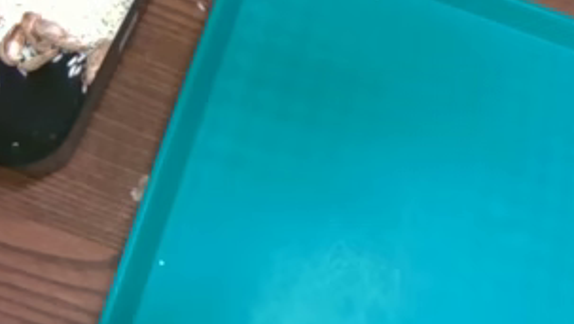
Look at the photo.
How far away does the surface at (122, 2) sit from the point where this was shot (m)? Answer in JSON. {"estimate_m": 0.369}
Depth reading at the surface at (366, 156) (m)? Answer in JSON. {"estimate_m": 0.360}
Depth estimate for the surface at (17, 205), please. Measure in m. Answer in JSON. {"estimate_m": 0.335}
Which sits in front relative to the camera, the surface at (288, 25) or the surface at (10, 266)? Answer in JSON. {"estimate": "surface at (10, 266)"}
